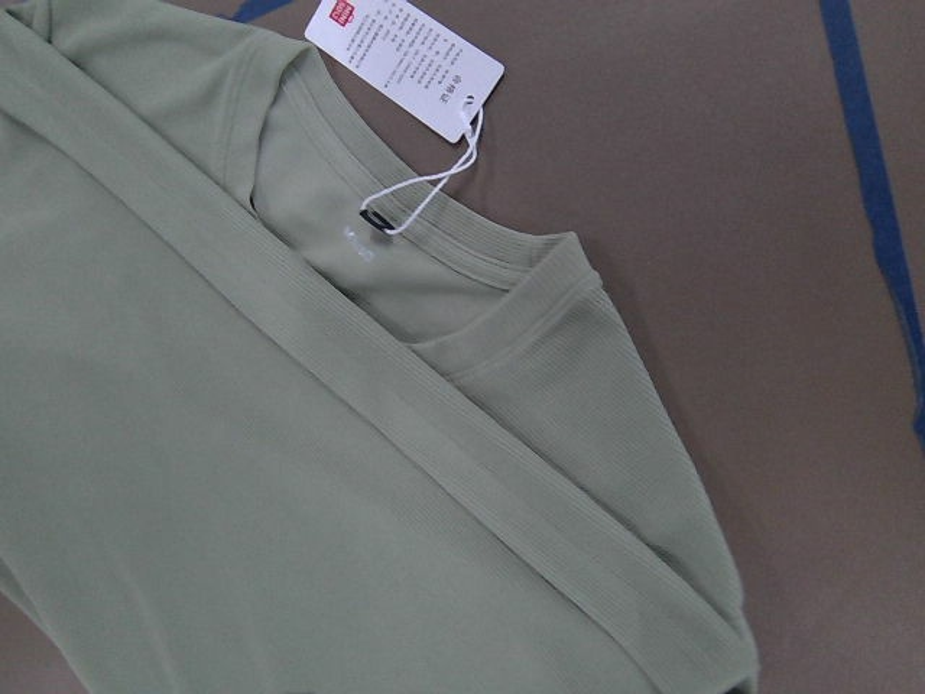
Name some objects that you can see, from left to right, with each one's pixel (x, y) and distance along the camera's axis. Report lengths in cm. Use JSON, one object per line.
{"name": "green shirt", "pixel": [256, 437], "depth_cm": 34.1}
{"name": "white paper tag", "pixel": [396, 48], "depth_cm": 30.9}

